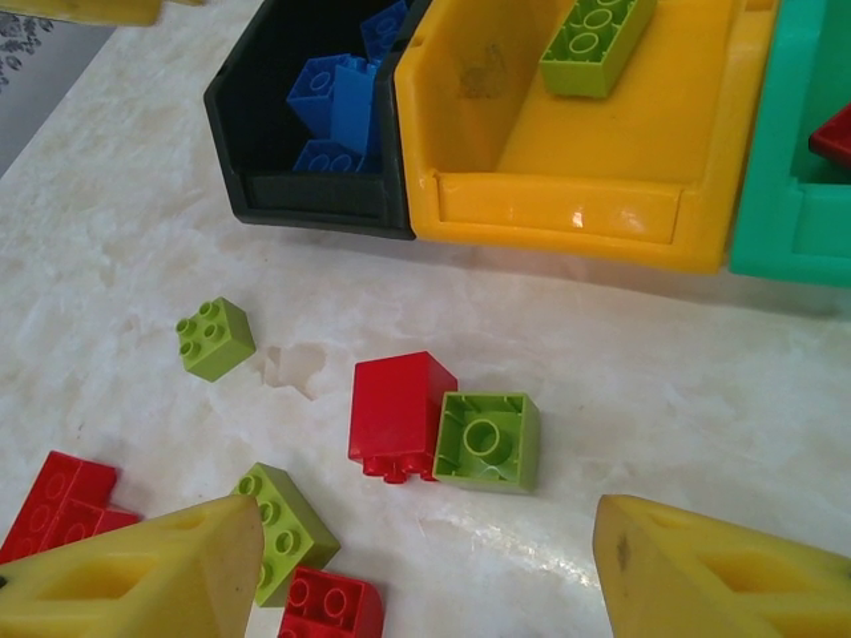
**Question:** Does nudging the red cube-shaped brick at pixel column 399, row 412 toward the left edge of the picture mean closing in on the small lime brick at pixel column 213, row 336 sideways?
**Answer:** Yes.

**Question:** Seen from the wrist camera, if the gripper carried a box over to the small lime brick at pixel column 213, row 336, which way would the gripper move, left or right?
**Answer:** Left.

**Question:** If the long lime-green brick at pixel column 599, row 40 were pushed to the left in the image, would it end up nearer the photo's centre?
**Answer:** Yes.

